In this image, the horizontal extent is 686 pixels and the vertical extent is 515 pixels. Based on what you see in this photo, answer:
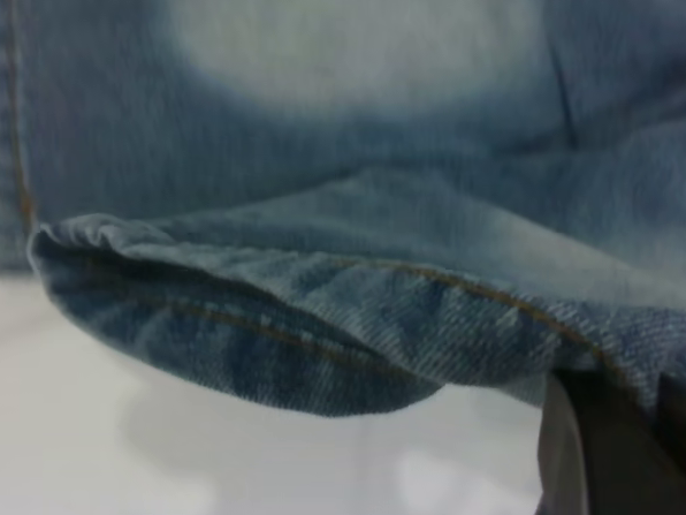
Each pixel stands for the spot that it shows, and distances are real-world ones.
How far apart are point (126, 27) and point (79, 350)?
13.8cm

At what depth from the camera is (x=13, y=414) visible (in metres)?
0.26

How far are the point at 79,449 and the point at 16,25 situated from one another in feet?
0.58

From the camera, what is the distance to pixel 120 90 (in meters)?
0.30

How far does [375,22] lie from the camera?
12.46 inches

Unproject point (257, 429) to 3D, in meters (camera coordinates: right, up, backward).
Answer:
(-0.035, -0.070, -0.289)

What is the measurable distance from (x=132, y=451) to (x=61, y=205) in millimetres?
104

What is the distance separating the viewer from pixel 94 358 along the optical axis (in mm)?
273

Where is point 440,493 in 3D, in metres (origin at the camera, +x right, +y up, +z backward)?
(0.041, -0.101, -0.302)

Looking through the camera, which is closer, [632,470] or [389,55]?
[632,470]

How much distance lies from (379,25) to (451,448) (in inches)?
7.46

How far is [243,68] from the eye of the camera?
0.31 m

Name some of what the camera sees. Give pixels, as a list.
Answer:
- stitched leg hem (312, 333)

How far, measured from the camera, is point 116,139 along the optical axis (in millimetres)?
296

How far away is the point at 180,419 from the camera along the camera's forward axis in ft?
0.90

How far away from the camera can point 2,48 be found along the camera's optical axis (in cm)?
29.8
